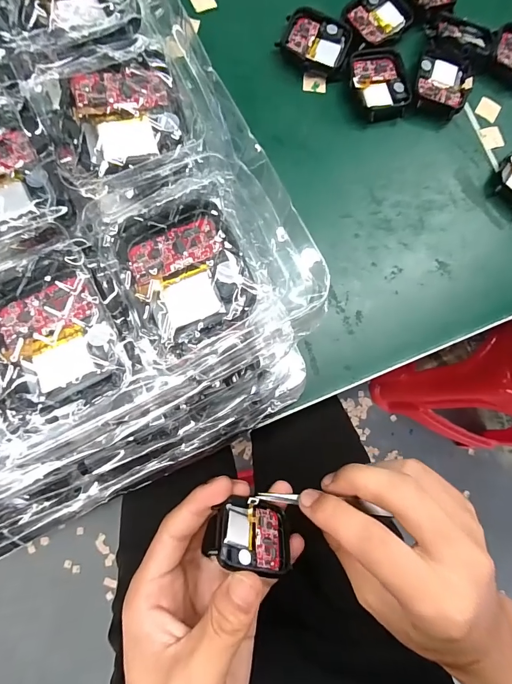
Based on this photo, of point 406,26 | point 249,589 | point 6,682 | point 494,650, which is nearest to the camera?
point 249,589

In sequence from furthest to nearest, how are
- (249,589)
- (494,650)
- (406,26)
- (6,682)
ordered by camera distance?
(6,682)
(406,26)
(494,650)
(249,589)

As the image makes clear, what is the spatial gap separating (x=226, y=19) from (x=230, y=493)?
1.005ft

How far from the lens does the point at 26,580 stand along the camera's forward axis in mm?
787

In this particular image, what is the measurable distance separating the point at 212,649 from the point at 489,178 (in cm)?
32.1

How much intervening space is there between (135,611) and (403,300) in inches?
9.22

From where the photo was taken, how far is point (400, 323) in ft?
0.728

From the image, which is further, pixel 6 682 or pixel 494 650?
pixel 6 682

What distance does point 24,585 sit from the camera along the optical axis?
0.785 m

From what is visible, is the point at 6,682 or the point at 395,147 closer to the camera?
the point at 395,147

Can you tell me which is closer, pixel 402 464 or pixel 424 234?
pixel 402 464

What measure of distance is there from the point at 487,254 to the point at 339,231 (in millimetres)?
100

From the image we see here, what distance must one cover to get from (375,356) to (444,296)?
0.202ft

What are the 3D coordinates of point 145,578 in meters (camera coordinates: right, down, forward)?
(-0.060, 0.129, 0.193)

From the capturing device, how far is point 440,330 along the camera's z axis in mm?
222

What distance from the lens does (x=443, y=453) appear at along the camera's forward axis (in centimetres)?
94.7

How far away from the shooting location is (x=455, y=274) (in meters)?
0.230

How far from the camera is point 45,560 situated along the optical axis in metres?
0.805

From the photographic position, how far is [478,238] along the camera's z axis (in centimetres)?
23.6

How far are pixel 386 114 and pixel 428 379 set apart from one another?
0.685 m

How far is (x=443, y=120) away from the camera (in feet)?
0.789

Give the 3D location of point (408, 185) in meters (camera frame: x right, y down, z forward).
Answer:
(0.101, -0.104, 0.236)

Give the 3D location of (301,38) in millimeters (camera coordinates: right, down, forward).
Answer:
(30, -201, 235)
